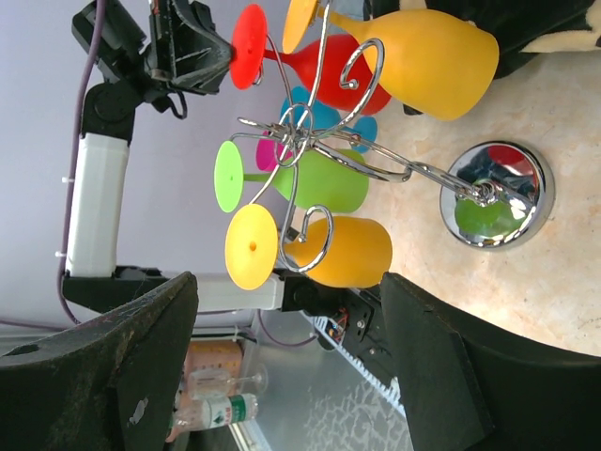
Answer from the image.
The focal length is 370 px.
- ok so the surface at (249, 100) and the surface at (529, 147), which one is further away from the camera in this shot
Tell me briefly.
- The more distant is the surface at (249, 100).
- the depth at the surface at (299, 288)? Tell me briefly.
- I'd say 63.7 centimetres.
- Tell me which of the surface at (192, 427) and the surface at (195, 75) is more distant from the lens. Tell me briefly.
- That would be the surface at (192, 427).
- Of the surface at (161, 330) and the surface at (536, 387), is the latter farther from the camera? Yes or no?
- no
